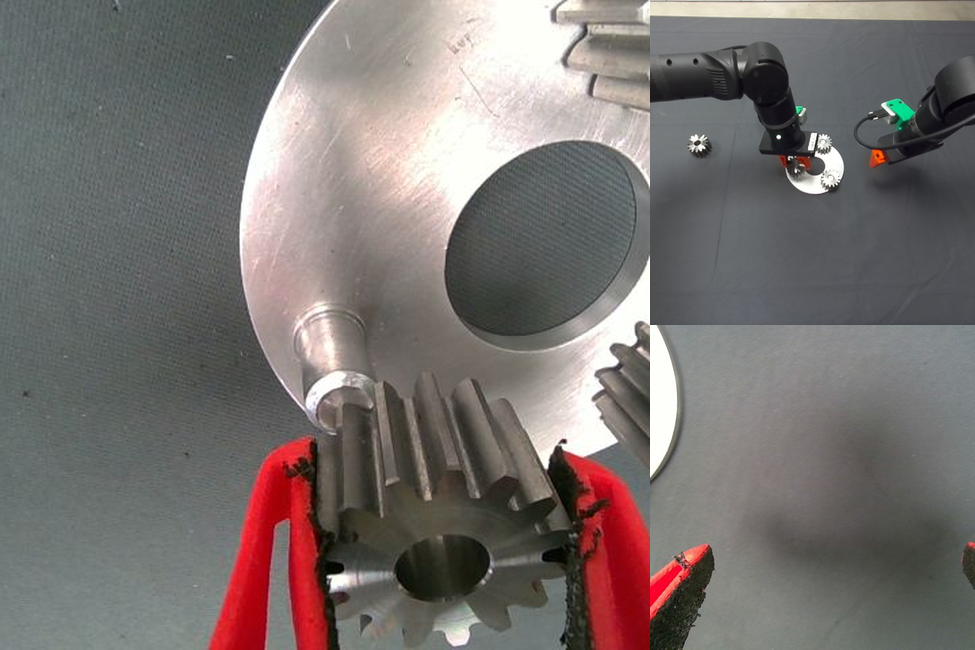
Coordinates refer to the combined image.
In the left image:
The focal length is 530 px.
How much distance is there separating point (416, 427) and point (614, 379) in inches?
2.76

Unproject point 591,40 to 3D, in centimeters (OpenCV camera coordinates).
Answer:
(4.8, -5.2, 9.2)

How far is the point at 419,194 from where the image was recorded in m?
0.11

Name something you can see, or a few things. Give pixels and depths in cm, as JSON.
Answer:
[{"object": "round metal plate", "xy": [381, 176], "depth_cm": 10.6}, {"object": "gear", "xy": [438, 521], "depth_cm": 7.6}]

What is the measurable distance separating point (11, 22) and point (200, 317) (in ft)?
0.21

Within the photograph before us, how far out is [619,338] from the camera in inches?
5.25

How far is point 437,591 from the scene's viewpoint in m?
0.08

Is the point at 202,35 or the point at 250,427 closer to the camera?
the point at 202,35

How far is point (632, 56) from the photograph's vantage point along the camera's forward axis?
0.08 m

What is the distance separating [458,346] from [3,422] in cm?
11.2

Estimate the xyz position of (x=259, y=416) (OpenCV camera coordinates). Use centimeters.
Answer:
(-1.7, 2.4, 14.1)

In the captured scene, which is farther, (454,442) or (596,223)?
(596,223)

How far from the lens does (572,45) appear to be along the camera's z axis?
9.6 cm

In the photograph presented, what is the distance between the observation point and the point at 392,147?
4.09 inches

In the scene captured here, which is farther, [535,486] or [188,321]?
[188,321]

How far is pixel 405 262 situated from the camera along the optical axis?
0.381 ft

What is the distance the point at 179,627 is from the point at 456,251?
0.511 ft

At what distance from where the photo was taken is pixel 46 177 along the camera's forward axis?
10.8 cm
